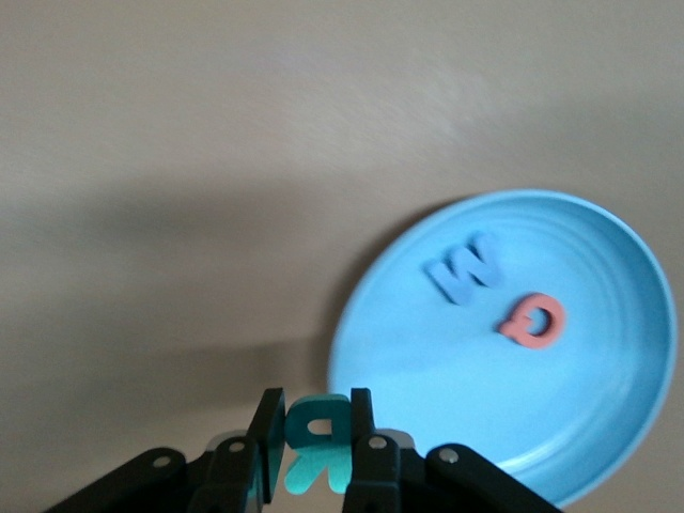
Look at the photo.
the point at x=491, y=268 compared to the point at x=181, y=44, nearer: The point at x=181, y=44.
distance camera to the blue plate at x=597, y=429: 253 millimetres.
range the point at x=414, y=63 to the point at x=338, y=301: 130 millimetres.
